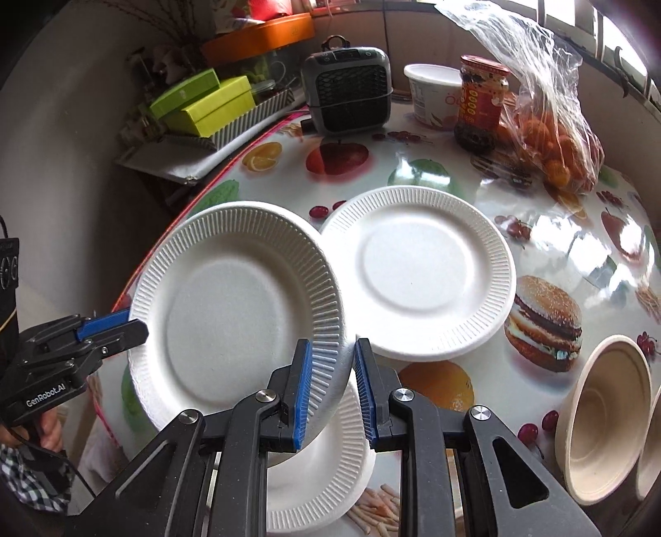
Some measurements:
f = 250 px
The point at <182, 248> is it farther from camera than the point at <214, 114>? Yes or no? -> no
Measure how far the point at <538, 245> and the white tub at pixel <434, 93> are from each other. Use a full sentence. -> The direct distance between the point at <538, 245> and the white tub at pixel <434, 93> works out to 24.7 cm.
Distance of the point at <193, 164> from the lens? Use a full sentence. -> The distance from the camera to the point at <193, 164> comes out to 40.7 cm.
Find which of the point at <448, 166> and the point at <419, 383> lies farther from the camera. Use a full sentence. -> Between the point at <419, 383> and the point at <448, 166>, the one that lies farther from the camera is the point at <448, 166>.
